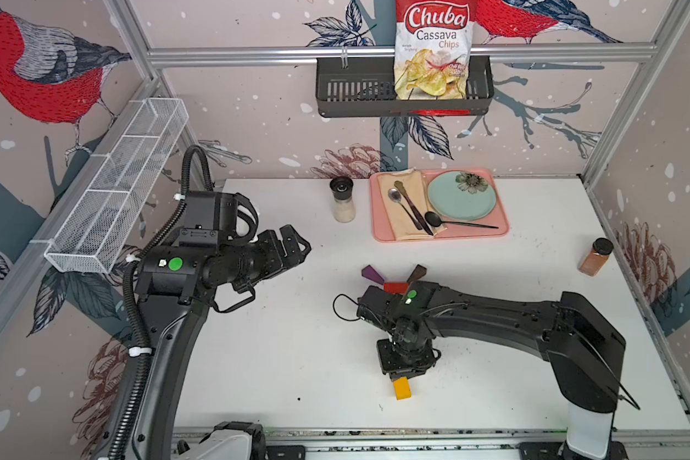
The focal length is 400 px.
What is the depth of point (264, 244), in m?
0.617
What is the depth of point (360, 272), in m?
1.008
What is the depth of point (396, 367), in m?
0.720
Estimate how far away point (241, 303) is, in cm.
55.7
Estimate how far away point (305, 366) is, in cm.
87.3
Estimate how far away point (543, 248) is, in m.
1.073
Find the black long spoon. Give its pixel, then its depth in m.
(432, 218), 1.108 m
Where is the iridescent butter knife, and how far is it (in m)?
(426, 227), 1.104 m
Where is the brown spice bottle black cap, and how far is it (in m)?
(591, 264), 0.976 m
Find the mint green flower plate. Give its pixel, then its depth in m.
(451, 195), 1.174 m
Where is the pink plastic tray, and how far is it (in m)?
(419, 205), 1.153 m
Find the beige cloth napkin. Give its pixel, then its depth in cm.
(402, 226), 110.6 cm
